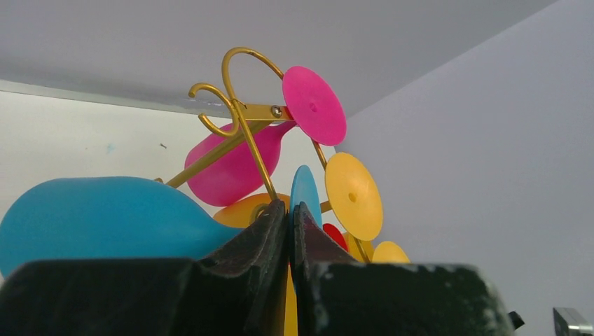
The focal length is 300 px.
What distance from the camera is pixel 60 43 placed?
0.383m

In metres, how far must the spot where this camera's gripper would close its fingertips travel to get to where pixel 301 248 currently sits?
0.063

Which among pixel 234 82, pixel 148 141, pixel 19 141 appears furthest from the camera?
pixel 234 82

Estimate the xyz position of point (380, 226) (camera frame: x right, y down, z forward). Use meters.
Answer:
(0.066, 0.046, 0.254)

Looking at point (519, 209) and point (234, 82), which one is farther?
point (519, 209)

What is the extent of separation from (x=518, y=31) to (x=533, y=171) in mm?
338

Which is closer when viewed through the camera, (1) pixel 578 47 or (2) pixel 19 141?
(2) pixel 19 141

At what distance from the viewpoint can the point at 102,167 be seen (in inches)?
17.12

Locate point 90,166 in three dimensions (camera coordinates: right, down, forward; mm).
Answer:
(-297, -7, 423)

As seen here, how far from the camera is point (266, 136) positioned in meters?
0.281

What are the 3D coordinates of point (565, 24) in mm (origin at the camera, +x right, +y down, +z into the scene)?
(587, -325, 668)

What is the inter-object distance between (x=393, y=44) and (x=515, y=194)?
18.59 inches

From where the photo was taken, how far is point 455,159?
2.650ft

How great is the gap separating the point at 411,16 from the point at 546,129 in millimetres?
432

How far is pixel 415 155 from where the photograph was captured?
34.26 inches

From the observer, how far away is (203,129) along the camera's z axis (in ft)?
1.979

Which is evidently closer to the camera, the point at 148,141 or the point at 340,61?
the point at 148,141

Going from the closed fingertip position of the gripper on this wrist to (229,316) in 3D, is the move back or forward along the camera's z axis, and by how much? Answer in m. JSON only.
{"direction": "back", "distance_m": 0.102}

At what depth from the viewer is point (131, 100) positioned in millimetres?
522

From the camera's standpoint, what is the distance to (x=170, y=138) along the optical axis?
0.540 metres

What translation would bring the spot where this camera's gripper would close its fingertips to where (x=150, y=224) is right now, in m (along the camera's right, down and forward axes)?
(-0.080, 0.013, 0.020)

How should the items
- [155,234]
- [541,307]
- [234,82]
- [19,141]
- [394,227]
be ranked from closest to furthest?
[155,234], [19,141], [234,82], [541,307], [394,227]

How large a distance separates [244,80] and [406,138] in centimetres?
51.5

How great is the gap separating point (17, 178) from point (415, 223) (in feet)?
2.816

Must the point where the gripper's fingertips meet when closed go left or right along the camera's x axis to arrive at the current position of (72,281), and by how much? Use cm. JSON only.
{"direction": "left", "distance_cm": 2.1}

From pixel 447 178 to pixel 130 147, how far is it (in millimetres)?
754

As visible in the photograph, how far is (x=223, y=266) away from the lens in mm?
72
